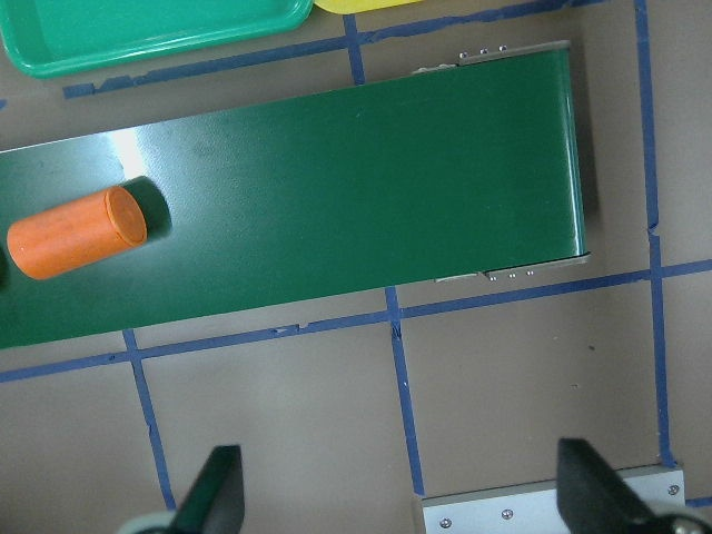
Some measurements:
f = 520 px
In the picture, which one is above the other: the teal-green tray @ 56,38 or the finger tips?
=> The teal-green tray @ 56,38 appears above the finger tips in the picture.
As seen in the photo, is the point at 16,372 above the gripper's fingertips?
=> Yes.
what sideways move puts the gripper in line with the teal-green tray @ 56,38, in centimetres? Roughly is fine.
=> That's 26 centimetres left.
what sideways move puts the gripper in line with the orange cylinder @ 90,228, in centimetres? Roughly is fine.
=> That's 20 centimetres left.
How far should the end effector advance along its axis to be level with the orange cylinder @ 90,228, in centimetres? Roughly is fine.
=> Something like 21 centimetres.
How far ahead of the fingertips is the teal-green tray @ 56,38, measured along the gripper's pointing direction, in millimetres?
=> Close to 292 millimetres.
